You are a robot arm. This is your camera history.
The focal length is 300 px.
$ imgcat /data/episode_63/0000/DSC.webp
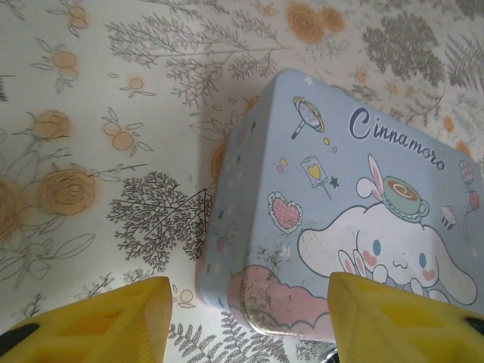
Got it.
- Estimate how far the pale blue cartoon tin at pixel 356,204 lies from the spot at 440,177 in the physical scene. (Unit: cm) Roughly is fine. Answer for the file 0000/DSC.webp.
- 8 centimetres
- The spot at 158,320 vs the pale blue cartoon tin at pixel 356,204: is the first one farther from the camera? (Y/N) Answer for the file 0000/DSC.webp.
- N
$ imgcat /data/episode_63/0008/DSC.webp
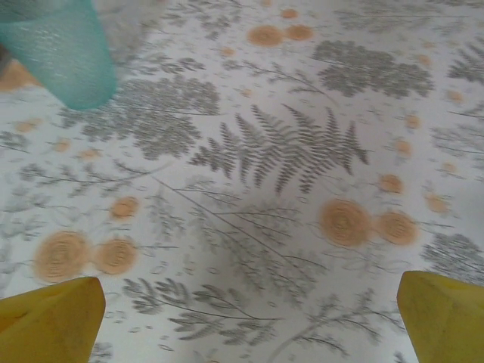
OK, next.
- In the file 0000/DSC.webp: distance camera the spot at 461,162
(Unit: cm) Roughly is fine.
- 20 centimetres
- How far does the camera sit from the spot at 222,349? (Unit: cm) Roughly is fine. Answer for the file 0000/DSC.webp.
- 18 centimetres
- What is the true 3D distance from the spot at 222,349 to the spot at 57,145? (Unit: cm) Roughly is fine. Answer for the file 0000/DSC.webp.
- 15 centimetres
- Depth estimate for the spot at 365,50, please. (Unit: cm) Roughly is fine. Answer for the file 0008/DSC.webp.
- 33 centimetres
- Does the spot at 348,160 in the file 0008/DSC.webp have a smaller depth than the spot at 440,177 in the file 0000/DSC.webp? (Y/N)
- N
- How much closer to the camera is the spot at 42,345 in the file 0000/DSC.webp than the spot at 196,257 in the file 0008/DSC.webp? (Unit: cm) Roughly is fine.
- 16 centimetres
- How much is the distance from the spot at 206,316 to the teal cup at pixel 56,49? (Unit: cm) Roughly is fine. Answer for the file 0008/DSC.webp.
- 23 centimetres
